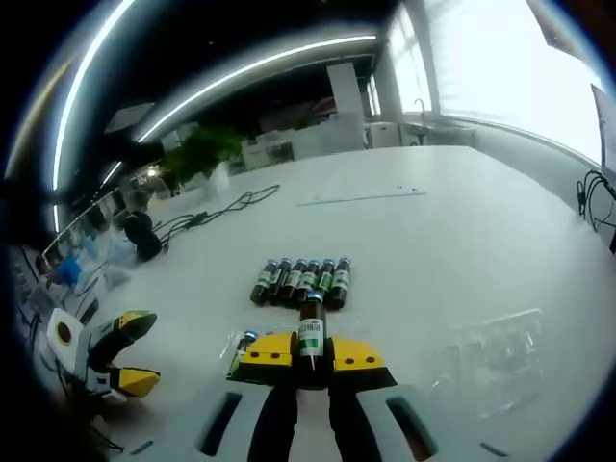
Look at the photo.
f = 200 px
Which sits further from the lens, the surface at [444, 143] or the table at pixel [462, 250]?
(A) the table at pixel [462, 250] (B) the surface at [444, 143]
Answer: (B)
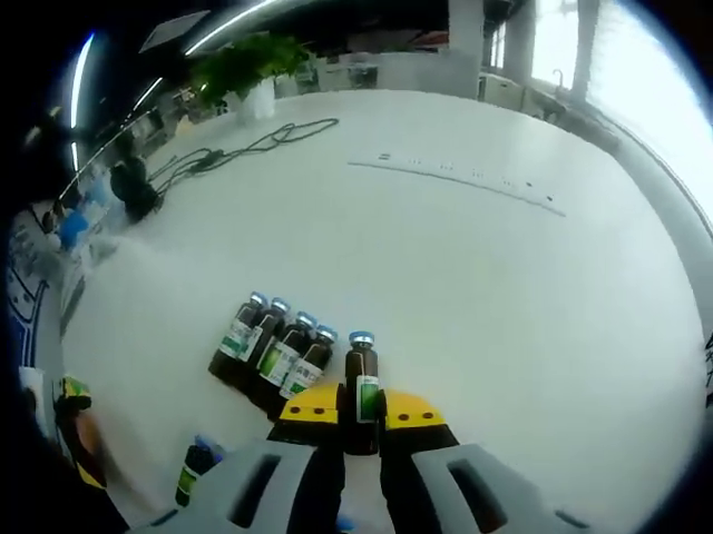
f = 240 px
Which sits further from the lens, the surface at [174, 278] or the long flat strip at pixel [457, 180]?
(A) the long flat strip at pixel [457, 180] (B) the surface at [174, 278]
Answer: (A)
